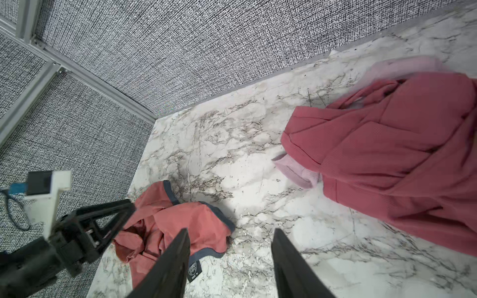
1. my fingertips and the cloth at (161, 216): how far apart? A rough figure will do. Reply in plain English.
I estimate 0.38 meters.
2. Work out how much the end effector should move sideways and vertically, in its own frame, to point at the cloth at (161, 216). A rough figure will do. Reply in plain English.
Move 0.17 meters left and 0.25 meters down.
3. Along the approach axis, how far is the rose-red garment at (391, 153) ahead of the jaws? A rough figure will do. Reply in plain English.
Still 0.10 meters.
